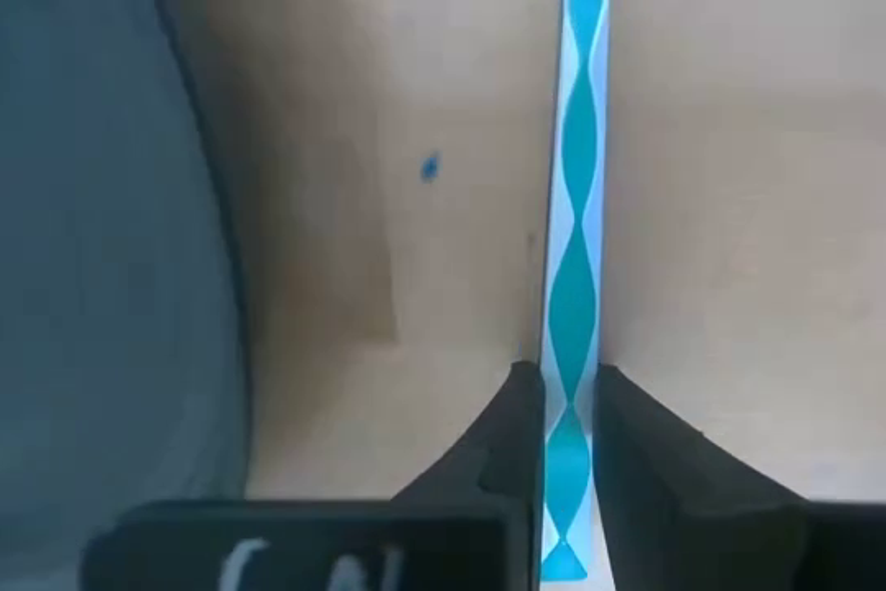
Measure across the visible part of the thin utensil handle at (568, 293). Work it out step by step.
Physical span ≈ 1.1 cm
Endpoints: (545, 293), (599, 294)
Span in the image = √((599 - 545)² + (294 - 293)²) = 54 px
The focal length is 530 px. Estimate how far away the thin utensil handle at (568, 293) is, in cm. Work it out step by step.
Depth = focal length × physical span / span in the image = 530 × 1.1 / 54 = 10.8 cm
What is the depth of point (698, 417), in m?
0.119
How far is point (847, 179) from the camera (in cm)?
9.8
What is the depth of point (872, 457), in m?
0.120
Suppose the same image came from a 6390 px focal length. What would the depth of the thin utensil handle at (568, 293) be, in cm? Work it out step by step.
Depth = focal length × physical span / span in the image = 6390 × 1.1 / 54 = 130.2 cm
